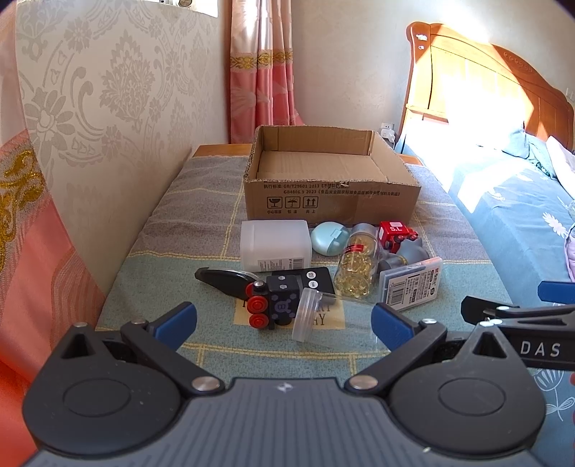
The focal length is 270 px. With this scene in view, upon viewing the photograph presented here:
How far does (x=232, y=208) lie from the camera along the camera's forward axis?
41.8 cm

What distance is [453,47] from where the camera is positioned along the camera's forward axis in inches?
39.59

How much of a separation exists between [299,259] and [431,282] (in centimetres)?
16.1

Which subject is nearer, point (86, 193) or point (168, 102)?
point (86, 193)

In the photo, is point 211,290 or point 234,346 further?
point 211,290

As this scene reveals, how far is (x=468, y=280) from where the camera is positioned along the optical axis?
316mm

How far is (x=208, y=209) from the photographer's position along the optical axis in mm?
408

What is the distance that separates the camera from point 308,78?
1323mm

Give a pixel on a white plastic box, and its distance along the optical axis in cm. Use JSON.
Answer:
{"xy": [275, 244], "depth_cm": 30.7}

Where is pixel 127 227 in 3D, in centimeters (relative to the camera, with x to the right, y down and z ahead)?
(-23.2, -2.0, 34.9)

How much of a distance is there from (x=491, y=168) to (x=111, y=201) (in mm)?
1317

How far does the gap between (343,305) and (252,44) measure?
90.8cm

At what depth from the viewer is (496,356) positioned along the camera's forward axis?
63mm

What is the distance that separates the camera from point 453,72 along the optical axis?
107.9 centimetres

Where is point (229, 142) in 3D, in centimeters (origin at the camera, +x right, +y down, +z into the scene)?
(-22.5, -40.2, 103.5)

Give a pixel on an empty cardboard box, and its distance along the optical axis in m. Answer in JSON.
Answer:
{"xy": [331, 194], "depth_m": 0.351}

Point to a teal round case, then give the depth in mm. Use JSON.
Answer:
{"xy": [329, 238], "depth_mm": 344}

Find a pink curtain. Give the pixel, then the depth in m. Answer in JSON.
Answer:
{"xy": [264, 72], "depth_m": 0.844}

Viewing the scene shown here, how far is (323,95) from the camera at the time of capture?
1392 mm

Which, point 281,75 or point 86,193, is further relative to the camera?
point 281,75

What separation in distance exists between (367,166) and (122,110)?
45.7 cm

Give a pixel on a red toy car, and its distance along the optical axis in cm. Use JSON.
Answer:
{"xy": [395, 234], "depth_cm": 34.5}
